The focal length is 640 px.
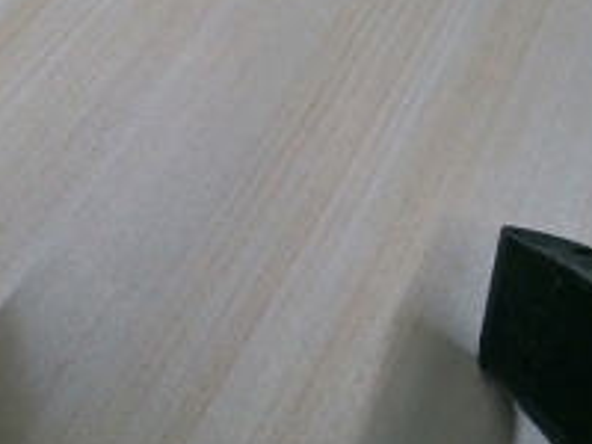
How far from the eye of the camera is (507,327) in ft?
0.31

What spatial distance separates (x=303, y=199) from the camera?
0.12 meters

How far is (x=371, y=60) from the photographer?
139mm

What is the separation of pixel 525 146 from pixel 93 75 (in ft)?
0.28

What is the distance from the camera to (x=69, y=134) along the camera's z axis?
0.389 ft

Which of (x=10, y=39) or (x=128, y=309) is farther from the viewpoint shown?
(x=10, y=39)

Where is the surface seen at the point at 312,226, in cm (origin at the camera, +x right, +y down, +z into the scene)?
(0.2, 0.1, 11.8)

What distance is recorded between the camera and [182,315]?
0.346 ft

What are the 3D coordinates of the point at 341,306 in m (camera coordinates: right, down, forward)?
(0.007, 0.014, 0.111)

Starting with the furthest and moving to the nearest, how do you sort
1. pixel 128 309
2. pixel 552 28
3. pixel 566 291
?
1. pixel 552 28
2. pixel 128 309
3. pixel 566 291

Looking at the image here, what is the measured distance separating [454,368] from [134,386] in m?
0.05

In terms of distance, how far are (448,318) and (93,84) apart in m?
0.08

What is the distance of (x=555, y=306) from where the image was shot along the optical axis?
0.09 meters

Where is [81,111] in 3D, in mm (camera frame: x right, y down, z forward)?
(-42, -22, 121)

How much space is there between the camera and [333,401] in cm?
10.4

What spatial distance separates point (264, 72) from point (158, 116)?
0.03 meters

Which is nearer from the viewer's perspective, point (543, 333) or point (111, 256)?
point (543, 333)

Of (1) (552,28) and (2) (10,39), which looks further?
(1) (552,28)

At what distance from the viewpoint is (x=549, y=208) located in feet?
0.42

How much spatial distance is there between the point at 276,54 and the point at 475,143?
0.04m

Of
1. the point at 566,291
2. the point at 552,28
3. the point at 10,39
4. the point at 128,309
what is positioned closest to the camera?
the point at 566,291

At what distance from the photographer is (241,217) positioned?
116mm

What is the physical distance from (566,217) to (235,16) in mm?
77
